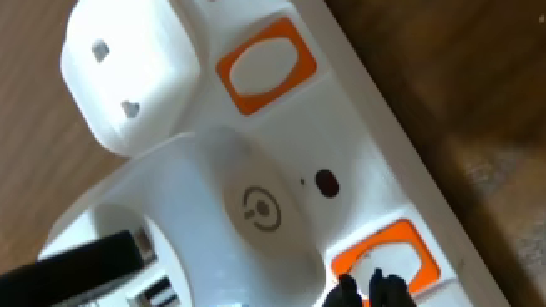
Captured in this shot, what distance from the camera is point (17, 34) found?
22.6 cm

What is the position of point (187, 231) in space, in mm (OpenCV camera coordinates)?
(-15, 14, 102)

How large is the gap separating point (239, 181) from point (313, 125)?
2.8 cm

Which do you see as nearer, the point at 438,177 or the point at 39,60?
the point at 438,177

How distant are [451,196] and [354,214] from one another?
0.091 ft

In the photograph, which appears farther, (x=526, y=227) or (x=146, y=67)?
(x=146, y=67)

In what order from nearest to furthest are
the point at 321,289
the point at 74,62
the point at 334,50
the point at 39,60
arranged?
the point at 321,289 < the point at 334,50 < the point at 74,62 < the point at 39,60

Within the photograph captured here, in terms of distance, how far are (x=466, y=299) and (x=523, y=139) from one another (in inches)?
1.51

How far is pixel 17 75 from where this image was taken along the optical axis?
230mm

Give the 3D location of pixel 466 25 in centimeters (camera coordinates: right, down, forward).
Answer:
(4.5, -3.0, 12.1)

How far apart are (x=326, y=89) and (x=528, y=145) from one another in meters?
0.048

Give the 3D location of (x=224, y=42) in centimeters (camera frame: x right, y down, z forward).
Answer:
(-1.1, -2.7, 13.2)

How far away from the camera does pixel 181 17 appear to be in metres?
0.133

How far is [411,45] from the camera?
0.426 ft

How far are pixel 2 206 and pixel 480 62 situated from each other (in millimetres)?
217

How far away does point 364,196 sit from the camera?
4.77 inches

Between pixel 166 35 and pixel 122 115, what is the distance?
0.029 meters

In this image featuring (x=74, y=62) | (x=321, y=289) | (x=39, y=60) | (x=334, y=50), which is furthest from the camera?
(x=39, y=60)

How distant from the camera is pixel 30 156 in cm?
23.5

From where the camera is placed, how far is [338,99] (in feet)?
0.406

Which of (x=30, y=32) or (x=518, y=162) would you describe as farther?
(x=30, y=32)

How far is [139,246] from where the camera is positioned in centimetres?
10.8

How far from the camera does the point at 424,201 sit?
123mm
